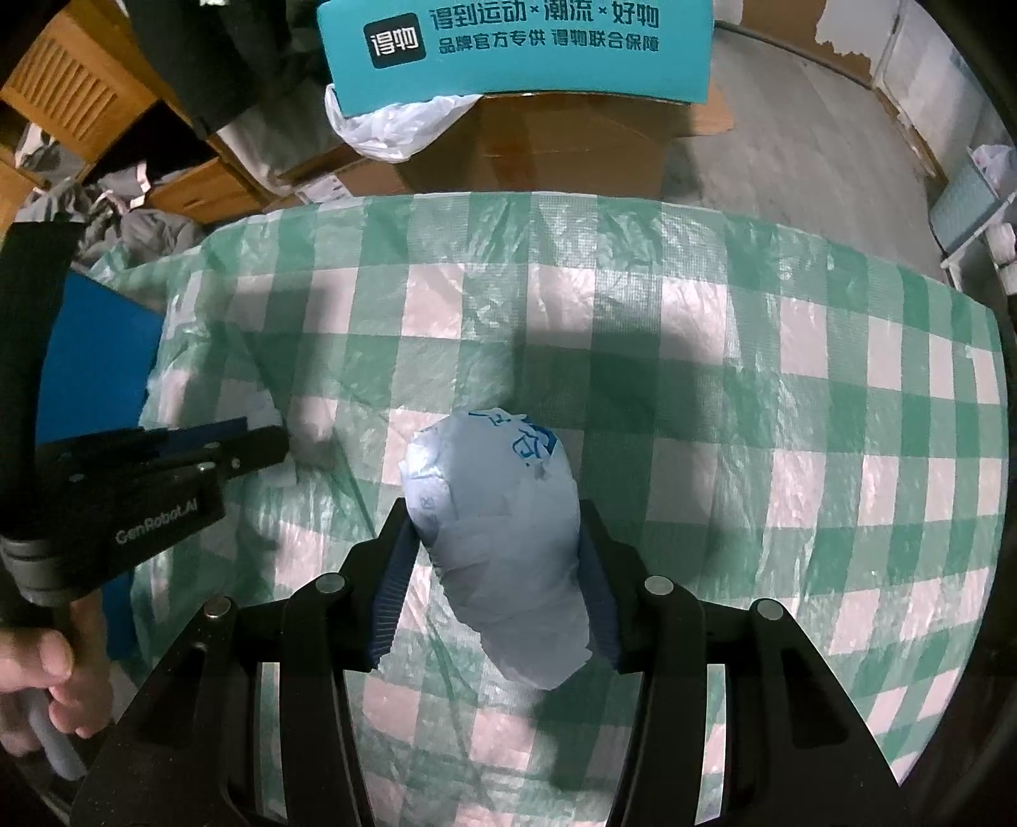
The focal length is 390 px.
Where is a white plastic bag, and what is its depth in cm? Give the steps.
Position in the image: (492, 500)
Opposite edges: (436, 571), (579, 526)
Apparent size = sqrt((579 - 436)^2 + (571 - 526)^2) = 150 px
Real size: about 4.0 cm
Depth = focal length * real size / apparent size = 390 * 4.0 / 150 = 10.4 cm
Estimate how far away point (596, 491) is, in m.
0.16
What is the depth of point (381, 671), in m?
0.16
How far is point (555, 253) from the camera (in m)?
0.16
